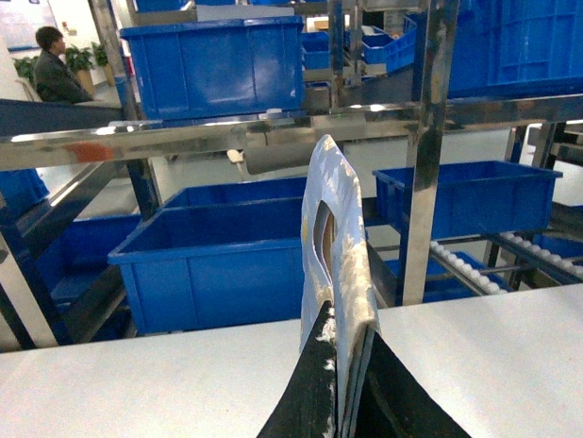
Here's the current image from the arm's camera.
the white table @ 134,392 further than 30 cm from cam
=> Yes
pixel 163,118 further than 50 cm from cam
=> Yes
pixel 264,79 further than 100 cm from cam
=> No
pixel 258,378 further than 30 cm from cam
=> Yes
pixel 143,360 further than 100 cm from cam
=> No
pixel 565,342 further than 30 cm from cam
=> Yes
